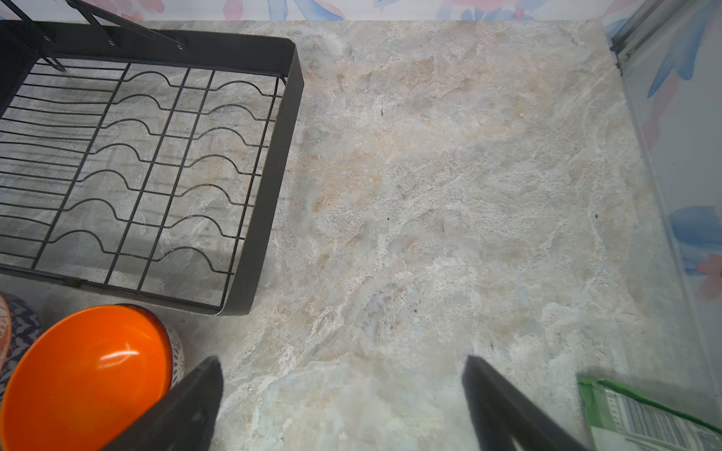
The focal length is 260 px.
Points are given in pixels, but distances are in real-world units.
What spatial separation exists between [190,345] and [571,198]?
0.445 meters

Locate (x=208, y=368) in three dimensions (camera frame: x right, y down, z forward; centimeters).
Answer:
(-5.1, 4.5, 8.2)

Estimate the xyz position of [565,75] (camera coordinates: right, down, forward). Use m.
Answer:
(0.269, -0.185, 0.357)

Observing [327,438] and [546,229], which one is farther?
[546,229]

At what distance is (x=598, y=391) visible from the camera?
0.244 metres

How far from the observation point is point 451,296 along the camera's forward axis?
275 mm

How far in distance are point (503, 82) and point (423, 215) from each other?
0.702 ft

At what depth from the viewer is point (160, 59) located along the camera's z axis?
1.046ft

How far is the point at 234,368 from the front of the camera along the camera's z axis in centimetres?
25.1

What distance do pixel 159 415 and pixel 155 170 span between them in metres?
0.341

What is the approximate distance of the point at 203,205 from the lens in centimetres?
29.7

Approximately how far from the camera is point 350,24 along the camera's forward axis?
0.384 metres

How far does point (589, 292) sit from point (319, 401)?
11.45 inches

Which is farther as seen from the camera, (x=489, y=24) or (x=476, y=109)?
(x=489, y=24)

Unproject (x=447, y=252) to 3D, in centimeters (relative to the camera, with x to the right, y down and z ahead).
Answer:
(9.3, 2.8, 28.8)

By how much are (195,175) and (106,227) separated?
0.119 m

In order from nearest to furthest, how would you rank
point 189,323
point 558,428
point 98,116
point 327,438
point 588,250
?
1. point 558,428
2. point 327,438
3. point 189,323
4. point 588,250
5. point 98,116

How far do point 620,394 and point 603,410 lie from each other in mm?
21

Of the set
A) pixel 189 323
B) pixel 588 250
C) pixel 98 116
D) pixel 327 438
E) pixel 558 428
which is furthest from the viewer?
pixel 98 116

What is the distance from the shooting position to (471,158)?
1.055 ft

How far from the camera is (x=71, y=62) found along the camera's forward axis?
354 mm

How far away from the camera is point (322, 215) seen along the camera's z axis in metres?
0.298

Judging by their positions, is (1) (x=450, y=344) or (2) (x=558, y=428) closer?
(2) (x=558, y=428)
